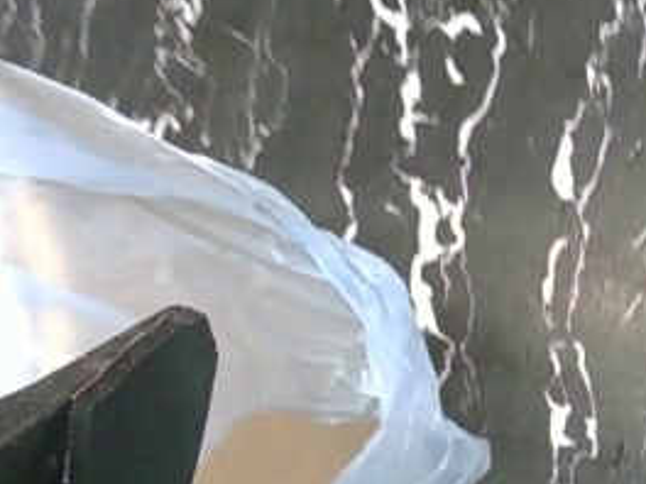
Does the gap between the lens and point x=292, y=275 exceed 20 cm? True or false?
True.

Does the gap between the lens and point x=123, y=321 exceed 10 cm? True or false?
True.

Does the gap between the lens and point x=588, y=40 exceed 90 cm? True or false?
False.

